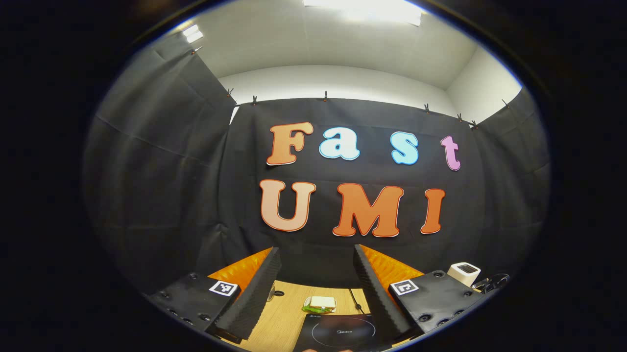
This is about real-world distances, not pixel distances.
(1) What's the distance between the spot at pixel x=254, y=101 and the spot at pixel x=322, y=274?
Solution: 52.4 in.
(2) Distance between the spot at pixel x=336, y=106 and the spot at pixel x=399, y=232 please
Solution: 35.1 in.
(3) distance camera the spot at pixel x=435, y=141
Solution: 28.3 in.
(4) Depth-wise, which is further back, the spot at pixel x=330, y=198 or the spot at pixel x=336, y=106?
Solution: The spot at pixel x=336, y=106.
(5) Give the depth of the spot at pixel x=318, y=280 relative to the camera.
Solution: 26.4 in.
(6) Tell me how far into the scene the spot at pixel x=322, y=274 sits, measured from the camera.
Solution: 26.6 in.
